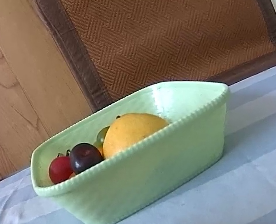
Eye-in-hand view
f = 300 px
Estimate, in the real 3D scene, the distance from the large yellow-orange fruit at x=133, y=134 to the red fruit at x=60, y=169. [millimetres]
About 87 mm.
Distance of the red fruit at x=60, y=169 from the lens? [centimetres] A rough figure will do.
About 27 cm.
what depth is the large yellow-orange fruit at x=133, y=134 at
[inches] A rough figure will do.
About 9 in.
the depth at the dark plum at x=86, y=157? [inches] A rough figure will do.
About 9 in.
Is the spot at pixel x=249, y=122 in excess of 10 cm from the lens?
Yes.
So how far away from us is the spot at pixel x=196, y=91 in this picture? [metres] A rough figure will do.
About 0.29 m.
